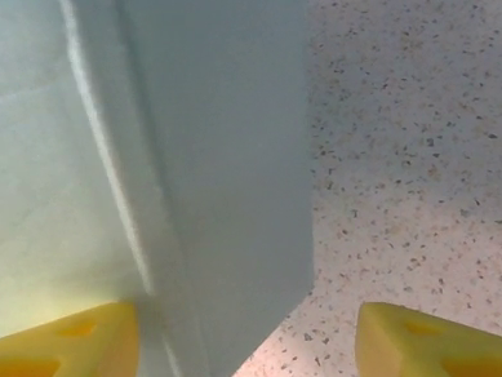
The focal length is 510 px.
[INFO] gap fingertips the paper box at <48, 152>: 4.8 cm.
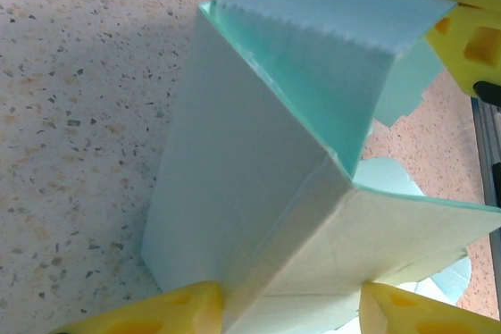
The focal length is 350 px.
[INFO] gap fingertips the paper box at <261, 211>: 3.4 cm.
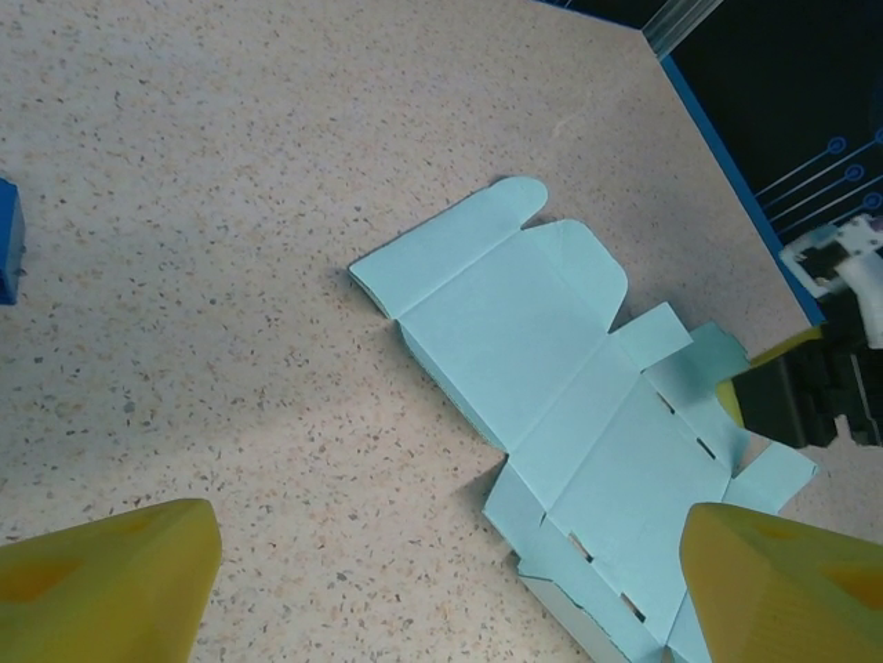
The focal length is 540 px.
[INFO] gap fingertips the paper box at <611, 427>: 29.7 cm.
